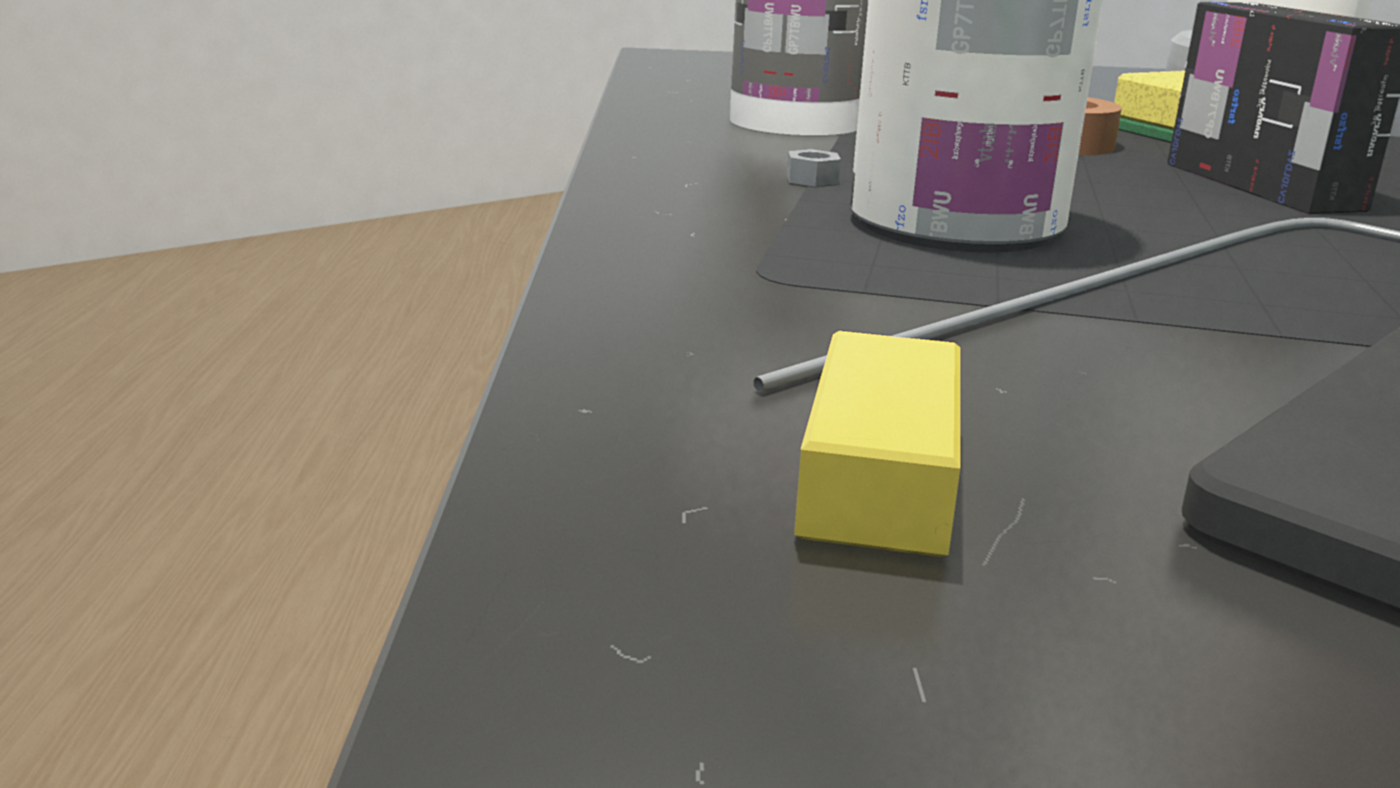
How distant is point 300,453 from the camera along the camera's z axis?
2110 mm

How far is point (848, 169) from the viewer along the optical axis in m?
0.502

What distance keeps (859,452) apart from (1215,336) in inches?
6.54

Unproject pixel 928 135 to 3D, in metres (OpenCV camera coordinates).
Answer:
(0.072, -0.081, 0.381)

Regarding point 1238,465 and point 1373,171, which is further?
point 1373,171

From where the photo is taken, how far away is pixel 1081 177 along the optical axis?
1.659 feet

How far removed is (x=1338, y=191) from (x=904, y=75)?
0.643ft

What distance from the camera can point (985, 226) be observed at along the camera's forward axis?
38.7 centimetres

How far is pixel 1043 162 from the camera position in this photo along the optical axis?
0.384 metres

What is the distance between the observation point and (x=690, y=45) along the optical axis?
13.357ft

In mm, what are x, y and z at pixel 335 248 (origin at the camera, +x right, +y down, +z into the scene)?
(-972, -388, 3243)

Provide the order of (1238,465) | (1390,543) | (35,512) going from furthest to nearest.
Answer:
(35,512), (1238,465), (1390,543)

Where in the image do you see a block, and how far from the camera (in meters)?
(883, 446), 0.210 meters

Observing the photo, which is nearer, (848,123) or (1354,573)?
(1354,573)

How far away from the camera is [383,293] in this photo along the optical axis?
2917 millimetres

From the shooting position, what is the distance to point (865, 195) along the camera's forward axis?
40.7cm

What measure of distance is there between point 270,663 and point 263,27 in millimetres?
2142

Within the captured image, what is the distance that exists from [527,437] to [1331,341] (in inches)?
8.67
